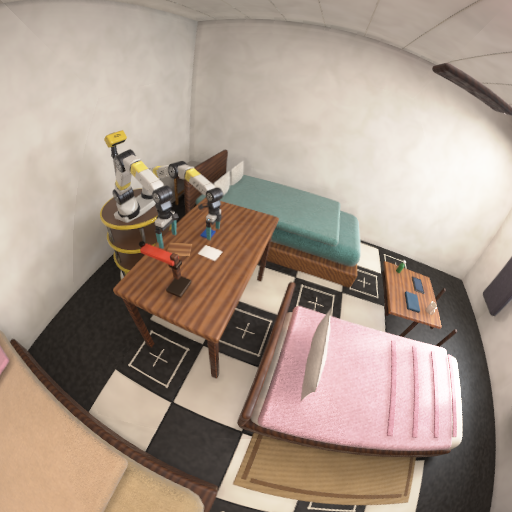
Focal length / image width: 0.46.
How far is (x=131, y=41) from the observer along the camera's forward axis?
1325mm

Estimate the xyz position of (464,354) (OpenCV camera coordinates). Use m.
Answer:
(2.573, 1.215, 1.873)

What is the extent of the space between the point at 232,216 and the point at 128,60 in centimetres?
193.0

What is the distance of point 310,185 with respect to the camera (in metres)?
3.020

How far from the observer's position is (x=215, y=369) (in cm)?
145.0

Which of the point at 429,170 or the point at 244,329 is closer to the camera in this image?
the point at 244,329

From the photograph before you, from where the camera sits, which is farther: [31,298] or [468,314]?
[468,314]

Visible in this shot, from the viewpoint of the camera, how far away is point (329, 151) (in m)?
2.637

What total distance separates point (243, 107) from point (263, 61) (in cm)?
68.2

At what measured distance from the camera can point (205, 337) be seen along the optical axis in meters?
1.086

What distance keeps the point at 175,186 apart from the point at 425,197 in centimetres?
347.7

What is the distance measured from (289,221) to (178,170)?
1.340 m

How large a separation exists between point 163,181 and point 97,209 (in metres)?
1.162

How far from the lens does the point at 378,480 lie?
995 millimetres

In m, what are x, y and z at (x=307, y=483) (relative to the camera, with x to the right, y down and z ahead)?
(0.355, 1.568, 1.032)

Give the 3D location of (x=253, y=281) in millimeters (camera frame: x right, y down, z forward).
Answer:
(-26, 262, 2386)

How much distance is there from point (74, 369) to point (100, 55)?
2695 millimetres

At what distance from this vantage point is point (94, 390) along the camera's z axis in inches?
51.63

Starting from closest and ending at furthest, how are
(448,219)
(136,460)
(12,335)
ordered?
(136,460) < (12,335) < (448,219)

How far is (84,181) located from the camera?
167.6 centimetres

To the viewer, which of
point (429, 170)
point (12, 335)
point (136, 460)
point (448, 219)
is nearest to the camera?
point (136, 460)

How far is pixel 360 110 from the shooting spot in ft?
7.133

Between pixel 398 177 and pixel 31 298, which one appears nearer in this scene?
pixel 31 298
